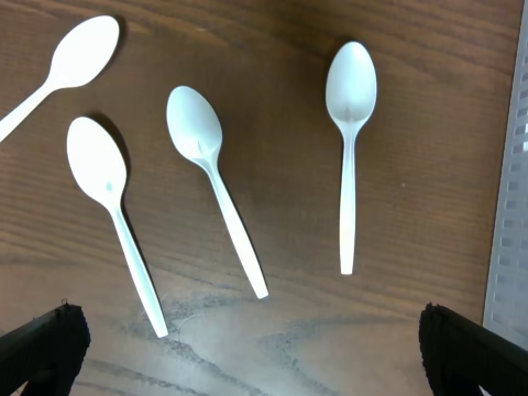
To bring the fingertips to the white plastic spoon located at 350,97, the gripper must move 74 mm right, 24 mm up and 196 mm forward.
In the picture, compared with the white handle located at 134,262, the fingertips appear lower.
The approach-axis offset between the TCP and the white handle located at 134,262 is 145 mm.
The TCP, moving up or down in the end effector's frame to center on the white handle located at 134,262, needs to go 86 mm down.
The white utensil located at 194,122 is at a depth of 263 mm.
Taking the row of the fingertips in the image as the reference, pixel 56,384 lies below it.
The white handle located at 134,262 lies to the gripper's left.
